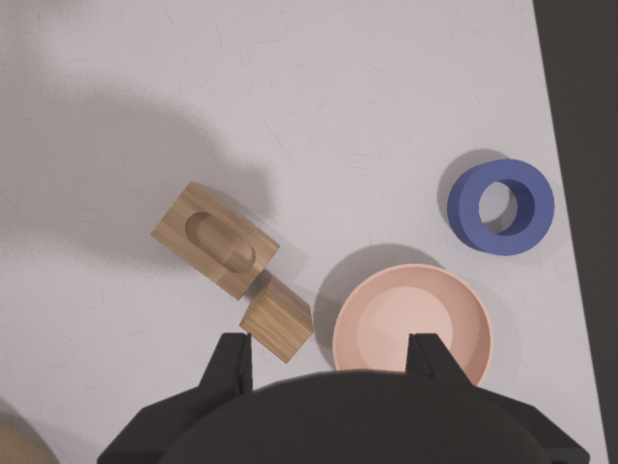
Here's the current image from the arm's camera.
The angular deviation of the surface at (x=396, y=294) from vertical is 90°.
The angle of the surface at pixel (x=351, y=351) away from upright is 54°.
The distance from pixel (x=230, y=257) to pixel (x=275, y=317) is 2.2 in.
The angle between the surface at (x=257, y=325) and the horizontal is 0°.
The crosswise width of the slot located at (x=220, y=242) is 0.7 in.
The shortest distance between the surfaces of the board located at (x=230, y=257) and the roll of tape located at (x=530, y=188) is 4.0 in.
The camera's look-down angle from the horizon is 86°.
